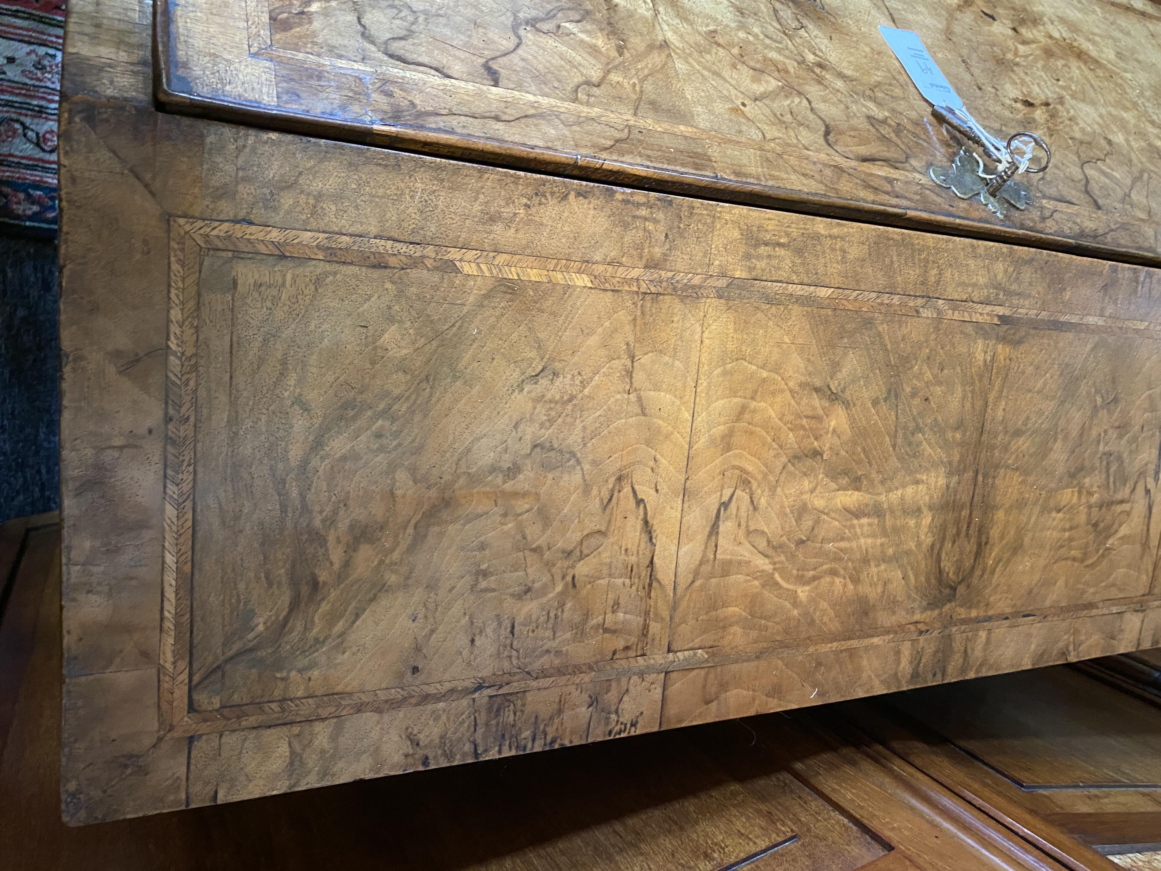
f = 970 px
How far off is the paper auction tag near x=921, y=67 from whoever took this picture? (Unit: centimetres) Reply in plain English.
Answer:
The paper auction tag near x=921, y=67 appears at a camera distance of 41.8 centimetres.
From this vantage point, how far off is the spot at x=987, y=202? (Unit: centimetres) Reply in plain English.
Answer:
The camera sees the spot at x=987, y=202 at a depth of 38.5 centimetres.
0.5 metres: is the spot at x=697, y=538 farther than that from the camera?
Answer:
No
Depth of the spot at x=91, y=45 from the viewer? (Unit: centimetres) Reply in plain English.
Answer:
The distance from the camera to the spot at x=91, y=45 is 27.0 centimetres.
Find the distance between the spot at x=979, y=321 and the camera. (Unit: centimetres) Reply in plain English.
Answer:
Looking through the camera, the spot at x=979, y=321 is about 38.0 centimetres away.
